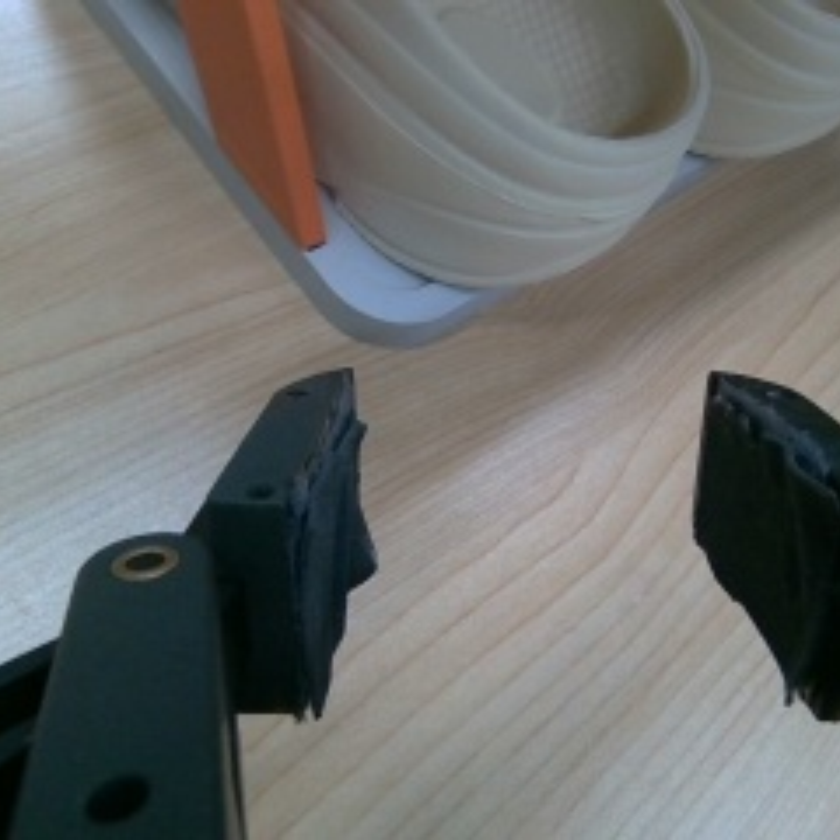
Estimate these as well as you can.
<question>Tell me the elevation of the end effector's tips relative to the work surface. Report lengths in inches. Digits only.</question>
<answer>2.8</answer>
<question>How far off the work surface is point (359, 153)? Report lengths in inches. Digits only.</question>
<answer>1.3</answer>
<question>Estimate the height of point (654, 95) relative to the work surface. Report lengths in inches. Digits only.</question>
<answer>2.1</answer>
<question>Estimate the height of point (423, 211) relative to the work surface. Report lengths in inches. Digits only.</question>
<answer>1.3</answer>
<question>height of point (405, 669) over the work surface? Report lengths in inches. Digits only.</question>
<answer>0.0</answer>
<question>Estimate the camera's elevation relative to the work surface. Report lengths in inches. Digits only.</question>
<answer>6.5</answer>
